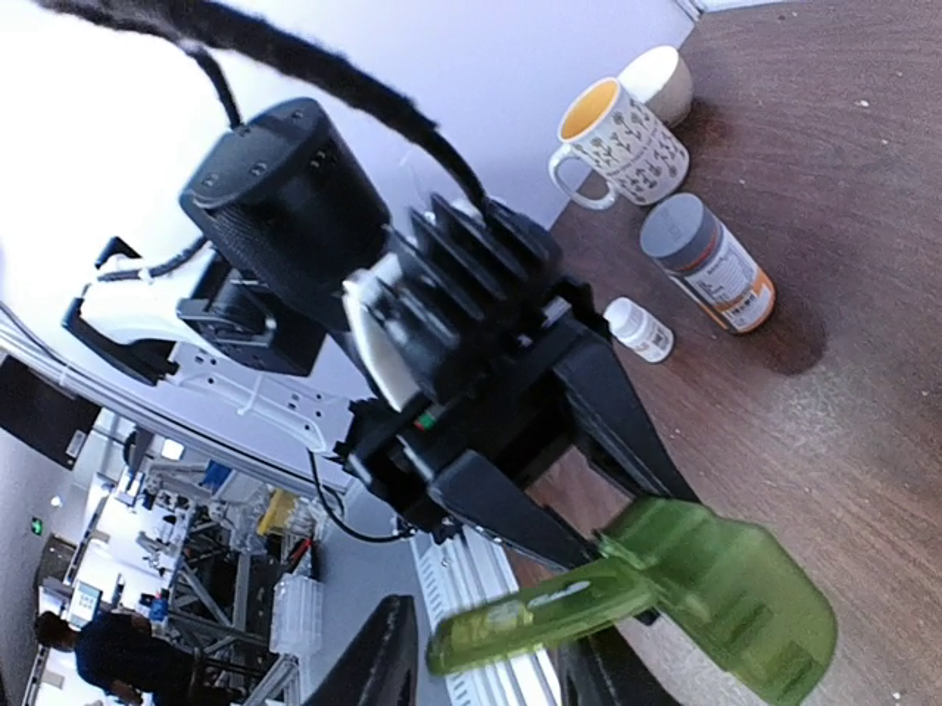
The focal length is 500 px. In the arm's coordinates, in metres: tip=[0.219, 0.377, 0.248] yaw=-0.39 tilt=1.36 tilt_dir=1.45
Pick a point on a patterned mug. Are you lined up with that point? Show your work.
Patterned mug: at (610, 131)
Spot straight below the gripper: (824, 646)
Error right in the picture ≈ 0.044 m (measured in the arm's xy plane; from this camera angle, the point appears left of the landing spot)
Error up in the picture ≈ 0.424 m
Picture right, in the arm's axes = (cos(yaw), sin(yaw)) = (cos(-0.39), sin(-0.39)) = (0.925, -0.380)
Picture up, in the arm's axes = (-sin(yaw), cos(yaw)) = (0.380, 0.925)
Move = error right × picture right + error up × picture up = 0.044 × (0.925, -0.380) + 0.424 × (0.380, 0.925) = (0.202, 0.375) m
New position = tip + move = (0.219, 0.377) + (0.202, 0.375) = (0.421, 0.752) m
Distance to move = √(0.202² + 0.375²) = 0.426 m
Lined up (within 0.02 m)? 0.426 ≥ 0.02, so no
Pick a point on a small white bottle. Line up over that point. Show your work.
Small white bottle: at (633, 324)
Spot straight below the gripper: (824, 646)
Error right in the picture ≈ -0.037 m
Error up in the picture ≈ 0.261 m
Picture right, in the arm's axes = (cos(yaw), sin(yaw)) = (cos(-0.39), sin(-0.39)) = (0.925, -0.380)
Picture up, in the arm's axes = (-sin(yaw), cos(yaw)) = (0.380, 0.925)
Move = error right × picture right + error up × picture up = -0.037 × (0.925, -0.380) + 0.261 × (0.380, 0.925) = (0.065, 0.255) m
New position = tip + move = (0.219, 0.377) + (0.065, 0.255) = (0.284, 0.632) m
Distance to move = √(0.065² + 0.255²) = 0.263 m
Lined up already (within 0.02 m)? 0.263 ≥ 0.02, so no
